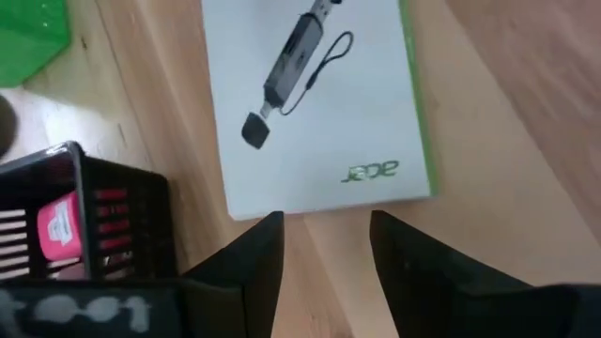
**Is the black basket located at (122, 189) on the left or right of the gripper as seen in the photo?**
left

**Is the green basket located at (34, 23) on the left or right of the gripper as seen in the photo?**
left

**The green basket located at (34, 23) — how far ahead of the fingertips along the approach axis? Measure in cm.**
11.9 cm

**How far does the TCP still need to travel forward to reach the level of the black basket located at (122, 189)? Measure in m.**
0.032 m

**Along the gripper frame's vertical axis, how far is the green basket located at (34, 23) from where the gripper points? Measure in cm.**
up: 8.0 cm

